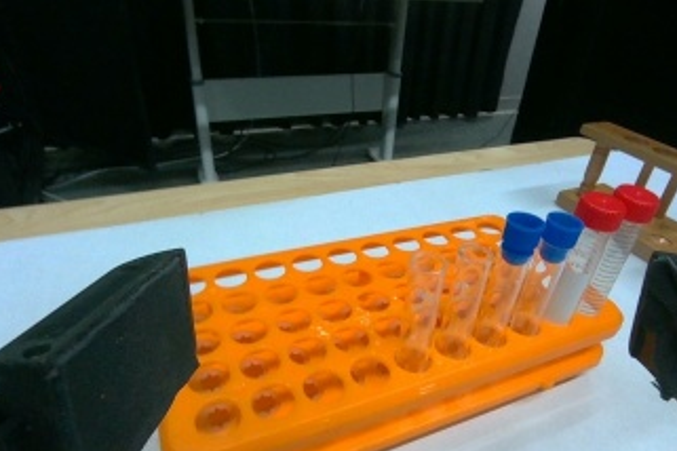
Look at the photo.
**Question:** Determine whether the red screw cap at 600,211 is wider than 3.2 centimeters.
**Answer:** no

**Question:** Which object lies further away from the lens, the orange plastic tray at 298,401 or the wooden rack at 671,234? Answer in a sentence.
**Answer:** Between the orange plastic tray at 298,401 and the wooden rack at 671,234, the one lying at greater depth is the wooden rack.

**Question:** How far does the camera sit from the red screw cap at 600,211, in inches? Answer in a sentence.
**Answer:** The red screw cap at 600,211 sits 8.1 inches from the camera.

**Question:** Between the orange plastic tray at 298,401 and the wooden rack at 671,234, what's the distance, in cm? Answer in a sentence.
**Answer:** Taking depth into account, the orange plastic tray at 298,401 and the wooden rack at 671,234 are 37.7 centimeters apart.

